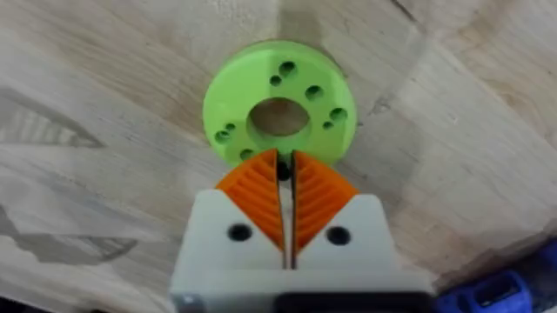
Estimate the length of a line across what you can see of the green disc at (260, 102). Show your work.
Real size ≈ 8.6 cm
Endpoints: (203, 103), (353, 101)
Apparent size = √((353 - 203)² + (103 - 101)²) = 150 px
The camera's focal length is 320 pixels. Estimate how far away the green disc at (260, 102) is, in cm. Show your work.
Depth = focal length × real size / apparent size = 320 × 8.6 / 150 = 18.3 cm
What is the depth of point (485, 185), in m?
0.242
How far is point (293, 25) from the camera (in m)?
0.177
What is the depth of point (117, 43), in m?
0.184
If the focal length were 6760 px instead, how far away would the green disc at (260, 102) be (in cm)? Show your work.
Depth = focal length × real size / apparent size = 6760 × 8.6 / 150 = 387.6 cm
